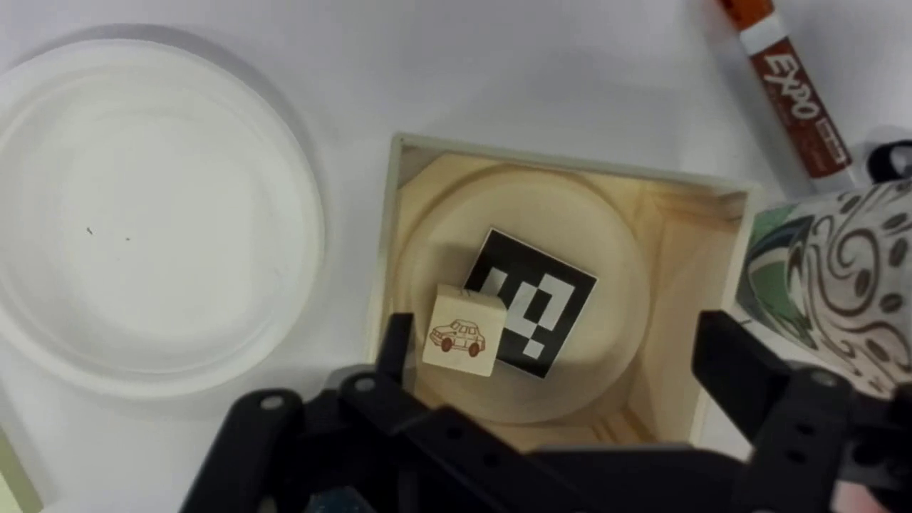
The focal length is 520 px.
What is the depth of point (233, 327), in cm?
23.9
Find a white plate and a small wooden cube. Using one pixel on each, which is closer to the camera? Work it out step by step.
White plate: at (162, 212), depth ~ 22.9 cm
Small wooden cube: at (470, 312), depth ~ 20.8 cm
Compare the depths: 20.8 < 22.9
Closer: small wooden cube
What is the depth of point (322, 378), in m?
0.250
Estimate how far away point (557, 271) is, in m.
0.234
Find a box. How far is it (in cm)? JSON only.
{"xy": [685, 212], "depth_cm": 20.7}
